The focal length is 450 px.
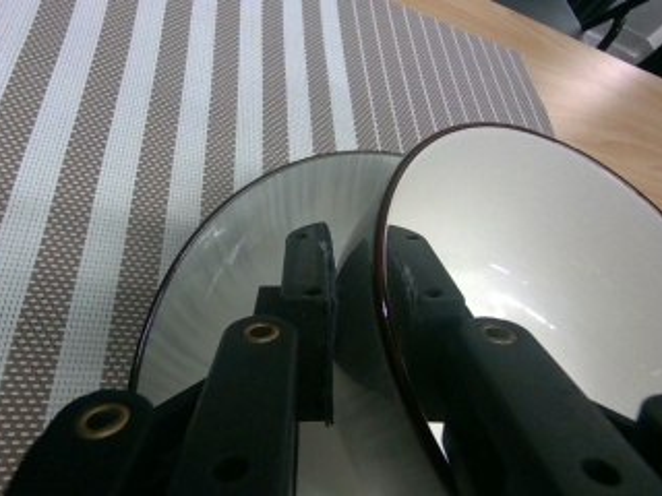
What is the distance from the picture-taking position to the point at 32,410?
0.354ft

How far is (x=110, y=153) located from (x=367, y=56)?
0.155 meters

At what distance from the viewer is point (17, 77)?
0.496 ft

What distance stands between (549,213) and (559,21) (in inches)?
39.15

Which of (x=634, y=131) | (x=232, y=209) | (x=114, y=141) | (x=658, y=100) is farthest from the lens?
(x=658, y=100)

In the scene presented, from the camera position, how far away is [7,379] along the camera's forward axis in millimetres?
109

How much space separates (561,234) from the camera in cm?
17.4

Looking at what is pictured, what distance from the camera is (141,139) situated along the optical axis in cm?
16.0

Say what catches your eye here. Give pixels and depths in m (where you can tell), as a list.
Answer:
- striped placemat [81,156]: 0.147 m
- white plate [286,218]

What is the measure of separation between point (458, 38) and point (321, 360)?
0.294 metres

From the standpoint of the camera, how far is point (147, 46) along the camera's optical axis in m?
0.184

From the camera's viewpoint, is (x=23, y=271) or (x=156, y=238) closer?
(x=23, y=271)

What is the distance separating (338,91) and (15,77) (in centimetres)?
13.5

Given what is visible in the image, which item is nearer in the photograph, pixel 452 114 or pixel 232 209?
pixel 232 209

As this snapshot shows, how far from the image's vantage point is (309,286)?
8.3 centimetres

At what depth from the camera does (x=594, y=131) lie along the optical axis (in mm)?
325

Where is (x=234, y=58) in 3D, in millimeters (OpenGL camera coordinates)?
(-44, 86, -202)

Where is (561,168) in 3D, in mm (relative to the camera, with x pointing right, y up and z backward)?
(83, 29, -165)
